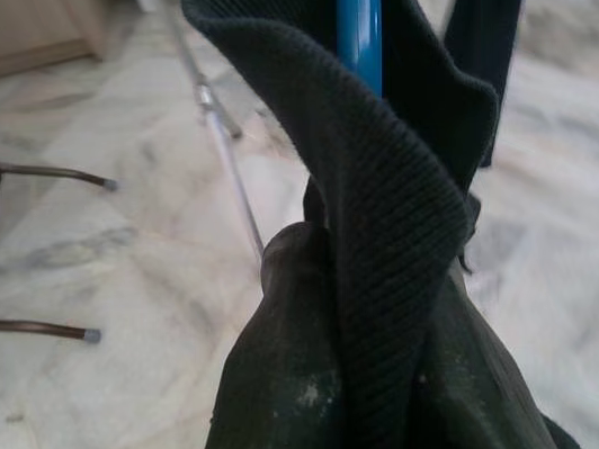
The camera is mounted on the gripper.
Prompt: Say the depth of pixel (148, 430). [cm]
Response: 76.0 cm

Prompt: From the camera's point of view, which is nearer: pixel (149, 180) or pixel (132, 325)?
Response: pixel (132, 325)

Prompt: Camera distance of pixel (130, 411)? [cm]
Response: 78.3 cm

Prompt: Is pixel (512, 190) more than 40 cm from where the picture was taken?
Response: yes

